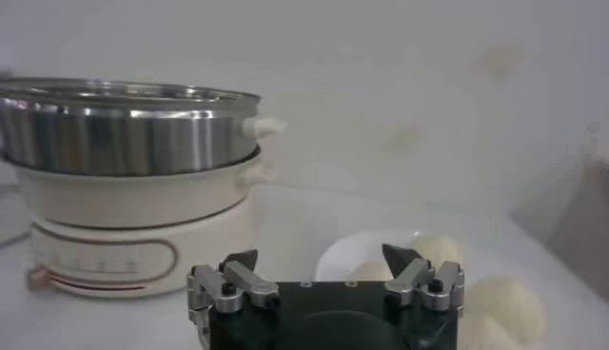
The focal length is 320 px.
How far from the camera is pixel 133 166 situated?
0.294 m

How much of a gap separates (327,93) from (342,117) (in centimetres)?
5.9

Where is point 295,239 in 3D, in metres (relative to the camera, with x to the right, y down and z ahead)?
(-0.020, 0.097, 0.509)

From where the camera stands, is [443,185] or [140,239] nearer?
[140,239]

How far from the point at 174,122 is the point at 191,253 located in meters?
0.148

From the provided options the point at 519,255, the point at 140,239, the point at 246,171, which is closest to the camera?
the point at 140,239

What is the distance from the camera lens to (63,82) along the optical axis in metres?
0.444

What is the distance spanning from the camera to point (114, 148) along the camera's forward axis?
0.932ft

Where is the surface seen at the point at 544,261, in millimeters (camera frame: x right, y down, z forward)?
(383, 133, 506)

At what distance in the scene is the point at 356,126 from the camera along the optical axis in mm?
680

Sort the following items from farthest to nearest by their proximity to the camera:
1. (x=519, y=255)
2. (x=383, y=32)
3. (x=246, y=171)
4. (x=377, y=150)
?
(x=377, y=150), (x=383, y=32), (x=519, y=255), (x=246, y=171)

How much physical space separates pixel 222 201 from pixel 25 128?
0.191 meters

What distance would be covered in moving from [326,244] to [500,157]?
1.422 feet

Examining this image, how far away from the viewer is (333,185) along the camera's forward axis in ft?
2.378

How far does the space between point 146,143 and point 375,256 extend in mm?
334

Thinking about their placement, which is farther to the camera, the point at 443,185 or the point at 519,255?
the point at 443,185

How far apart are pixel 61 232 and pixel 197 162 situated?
0.501ft

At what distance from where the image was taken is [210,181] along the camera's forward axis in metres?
0.344

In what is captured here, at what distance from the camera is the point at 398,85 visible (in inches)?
25.43

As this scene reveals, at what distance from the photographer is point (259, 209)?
1.983 ft

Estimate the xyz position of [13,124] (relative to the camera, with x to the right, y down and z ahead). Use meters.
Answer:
(-0.266, -0.049, 0.283)

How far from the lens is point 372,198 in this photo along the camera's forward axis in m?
0.710

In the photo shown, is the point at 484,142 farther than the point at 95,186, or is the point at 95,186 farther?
the point at 484,142
